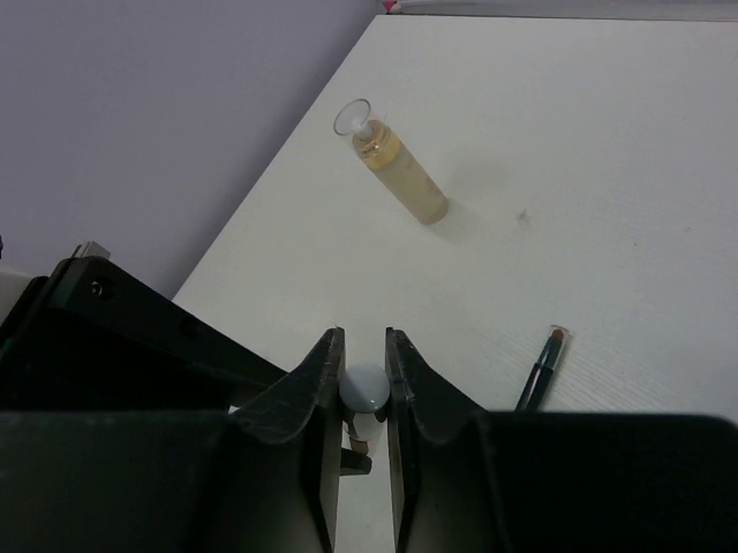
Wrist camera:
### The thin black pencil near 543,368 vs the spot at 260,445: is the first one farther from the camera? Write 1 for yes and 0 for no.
1

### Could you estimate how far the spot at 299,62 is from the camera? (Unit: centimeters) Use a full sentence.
Measured from the camera, the spot at 299,62 is 79.4 centimeters away.

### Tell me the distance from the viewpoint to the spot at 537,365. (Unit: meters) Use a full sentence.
The camera sees the spot at 537,365 at a depth of 0.382 meters.

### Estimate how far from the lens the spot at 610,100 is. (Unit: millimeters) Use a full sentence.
Seen from the camera, the spot at 610,100 lies at a depth of 460 millimeters.

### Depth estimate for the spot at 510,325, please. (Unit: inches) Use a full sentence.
The camera sees the spot at 510,325 at a depth of 16.6 inches.

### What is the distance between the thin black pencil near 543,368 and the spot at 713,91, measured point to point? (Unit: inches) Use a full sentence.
The real-world distance between the thin black pencil near 543,368 and the spot at 713,91 is approximately 11.6 inches.

